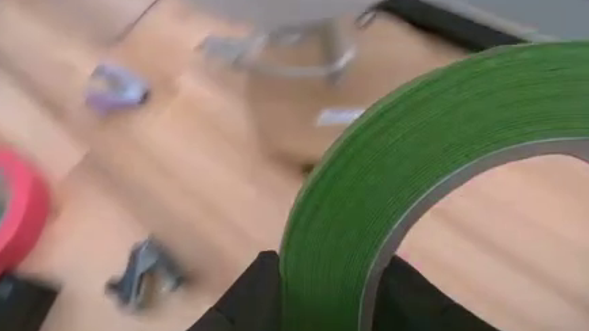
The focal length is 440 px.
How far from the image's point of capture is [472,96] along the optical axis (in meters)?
0.083

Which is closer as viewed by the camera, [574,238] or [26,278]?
[574,238]

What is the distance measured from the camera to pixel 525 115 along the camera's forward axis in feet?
0.272

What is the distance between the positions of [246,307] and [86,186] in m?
0.356

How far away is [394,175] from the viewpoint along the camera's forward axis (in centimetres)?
8.5

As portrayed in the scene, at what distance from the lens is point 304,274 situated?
87 millimetres

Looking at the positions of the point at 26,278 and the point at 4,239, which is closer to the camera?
the point at 26,278

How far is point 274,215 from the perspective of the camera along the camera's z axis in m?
0.334

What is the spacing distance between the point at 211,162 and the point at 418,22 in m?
0.207

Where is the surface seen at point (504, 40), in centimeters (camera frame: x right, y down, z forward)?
(15.9, -9.5, 34.6)

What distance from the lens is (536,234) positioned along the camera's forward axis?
0.293 meters

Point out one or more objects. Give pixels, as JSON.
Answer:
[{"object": "green tape roll", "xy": [456, 191]}]

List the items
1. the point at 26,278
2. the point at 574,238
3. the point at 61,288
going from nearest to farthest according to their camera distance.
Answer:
the point at 574,238 → the point at 26,278 → the point at 61,288

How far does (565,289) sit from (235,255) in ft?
0.717

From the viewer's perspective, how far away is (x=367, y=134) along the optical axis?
0.277 ft

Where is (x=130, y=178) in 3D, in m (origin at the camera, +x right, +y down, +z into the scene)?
(-0.142, 0.011, 0.375)

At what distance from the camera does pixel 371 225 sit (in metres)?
0.086
